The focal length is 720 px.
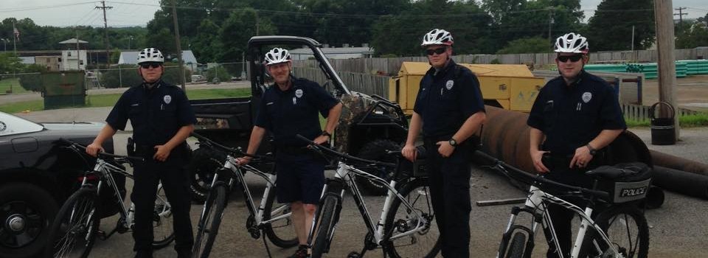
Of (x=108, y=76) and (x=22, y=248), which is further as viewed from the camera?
(x=108, y=76)

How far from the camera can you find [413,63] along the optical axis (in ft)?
54.3

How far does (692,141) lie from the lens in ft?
47.4

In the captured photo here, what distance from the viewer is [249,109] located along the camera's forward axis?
943cm

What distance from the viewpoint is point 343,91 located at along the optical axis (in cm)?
941

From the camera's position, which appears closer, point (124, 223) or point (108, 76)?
point (124, 223)

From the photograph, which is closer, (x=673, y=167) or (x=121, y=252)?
(x=121, y=252)

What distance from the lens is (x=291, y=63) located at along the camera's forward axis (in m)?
5.95

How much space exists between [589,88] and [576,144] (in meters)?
0.39

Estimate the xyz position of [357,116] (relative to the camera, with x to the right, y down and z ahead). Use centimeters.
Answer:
(4, -16, 918)

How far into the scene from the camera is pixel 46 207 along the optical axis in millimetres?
6527

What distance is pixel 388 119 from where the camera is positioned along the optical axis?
939 cm

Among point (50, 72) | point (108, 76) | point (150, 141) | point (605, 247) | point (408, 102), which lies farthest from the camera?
point (108, 76)

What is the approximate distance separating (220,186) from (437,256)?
6.74 ft

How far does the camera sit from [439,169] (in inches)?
211

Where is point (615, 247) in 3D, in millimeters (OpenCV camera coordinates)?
(1791, 811, 4961)

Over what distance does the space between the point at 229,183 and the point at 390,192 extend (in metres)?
1.37

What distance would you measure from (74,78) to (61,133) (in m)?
24.1

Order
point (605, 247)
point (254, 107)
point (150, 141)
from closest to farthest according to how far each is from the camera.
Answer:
point (605, 247)
point (150, 141)
point (254, 107)

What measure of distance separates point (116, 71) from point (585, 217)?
41903 mm

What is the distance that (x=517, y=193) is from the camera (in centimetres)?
957

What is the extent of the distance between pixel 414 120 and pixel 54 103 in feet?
86.9

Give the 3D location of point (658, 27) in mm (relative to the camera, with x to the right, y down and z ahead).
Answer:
(5650, -1883, 13453)
